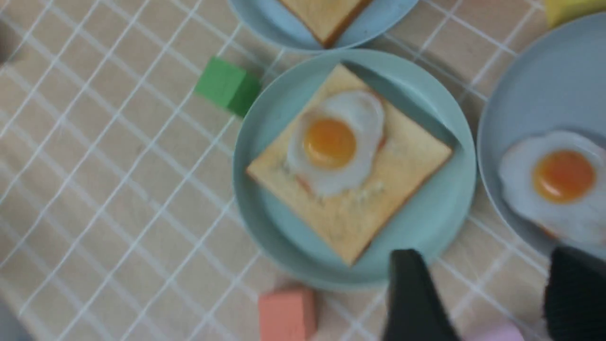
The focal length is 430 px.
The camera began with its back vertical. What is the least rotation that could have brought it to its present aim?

73 deg.

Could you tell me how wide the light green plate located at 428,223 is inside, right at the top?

0.177 m.

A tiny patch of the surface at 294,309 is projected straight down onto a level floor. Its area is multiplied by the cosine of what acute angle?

0 deg.

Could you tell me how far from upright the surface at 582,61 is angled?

79 deg.

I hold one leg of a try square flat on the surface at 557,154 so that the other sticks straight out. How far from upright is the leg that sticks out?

18 deg.

